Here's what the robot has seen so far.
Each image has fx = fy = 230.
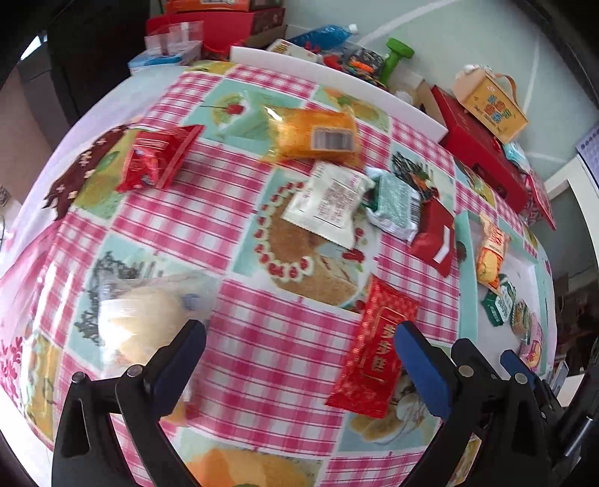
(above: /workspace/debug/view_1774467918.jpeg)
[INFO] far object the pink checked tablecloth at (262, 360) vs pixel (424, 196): pixel (424, 196)
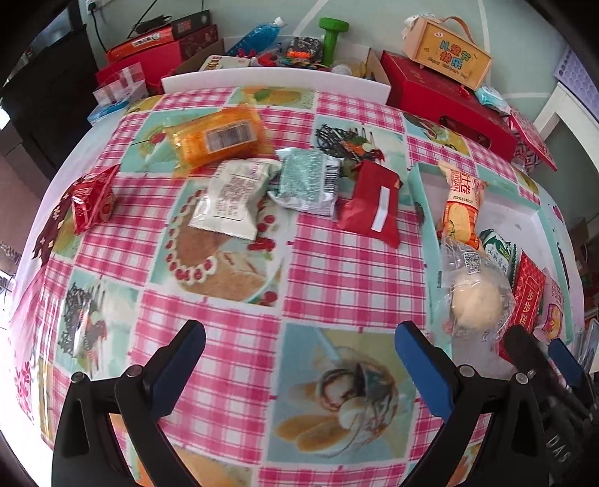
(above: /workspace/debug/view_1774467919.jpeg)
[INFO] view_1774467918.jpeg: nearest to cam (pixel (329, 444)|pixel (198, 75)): pixel (329, 444)
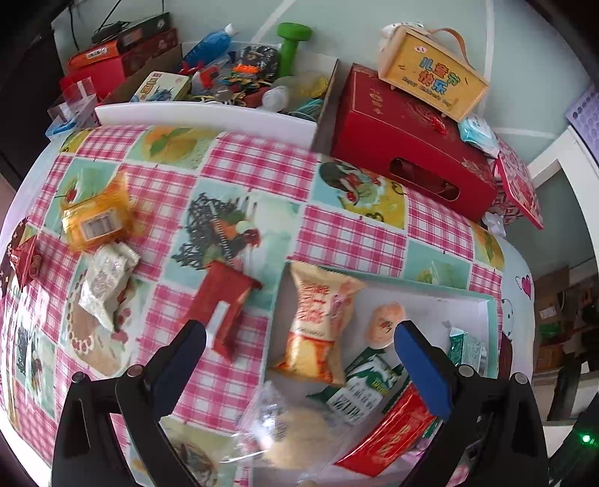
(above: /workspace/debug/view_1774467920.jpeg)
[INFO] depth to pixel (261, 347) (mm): 197
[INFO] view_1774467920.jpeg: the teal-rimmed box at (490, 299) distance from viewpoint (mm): 232
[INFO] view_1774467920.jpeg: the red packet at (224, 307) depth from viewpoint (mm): 180
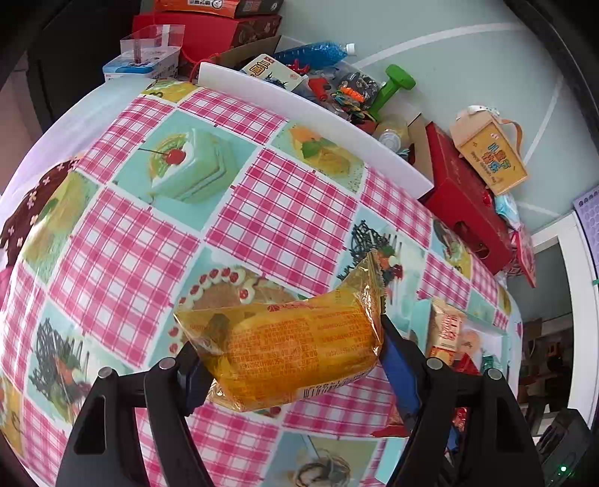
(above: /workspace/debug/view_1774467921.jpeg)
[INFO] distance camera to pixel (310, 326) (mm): 93
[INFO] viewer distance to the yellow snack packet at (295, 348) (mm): 86
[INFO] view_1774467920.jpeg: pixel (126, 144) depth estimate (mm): 220
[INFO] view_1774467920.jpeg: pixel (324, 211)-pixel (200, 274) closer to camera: pixel (200, 274)
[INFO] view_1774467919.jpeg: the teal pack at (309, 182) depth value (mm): 189
